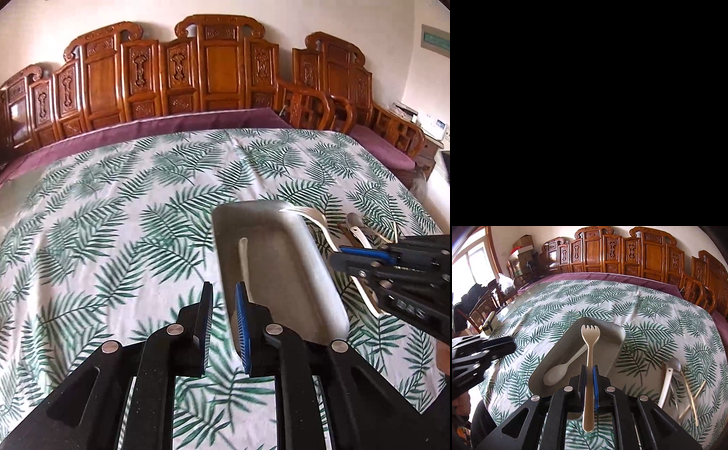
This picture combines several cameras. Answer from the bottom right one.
The grey rectangular tray at (x=607, y=329) is how far from the leaf-print counter at (x=650, y=308) in mm? Use a full sentence.
The grey rectangular tray at (x=607, y=329) lies at a distance from the leaf-print counter at (x=650, y=308) of about 227 mm.
How far are pixel (x=514, y=336) and pixel (x=539, y=321) from each other in mm? Tell me briefly.
distance from pixel (x=514, y=336) to pixel (x=539, y=321) is roughly 119 mm
Does the grey rectangular tray at (x=607, y=329) fall at a range of less than 100 mm from the camera? Return a boolean.
false
Compare the depth of pixel (x=546, y=362) and pixel (x=539, y=321). Which is farther? Use a full sentence.
Comparing pixel (x=546, y=362) with pixel (x=539, y=321), the object at greater depth is pixel (x=539, y=321).
ok so pixel (x=608, y=324) and the leaf-print counter at (x=650, y=308), which one is further away from the camera in this shot
Use a full sentence.
Of the pair pixel (x=608, y=324) and the leaf-print counter at (x=650, y=308), the one farther out is the leaf-print counter at (x=650, y=308).
Along the viewing direction, how far away is pixel (x=519, y=268) in mm? Use a full sentence.
From where the picture was taken, pixel (x=519, y=268) is about 1168 mm away.
What's the depth of pixel (x=613, y=303) in this frame in mm? Tell me briefly.
The camera is separated from pixel (x=613, y=303) by 376 mm.
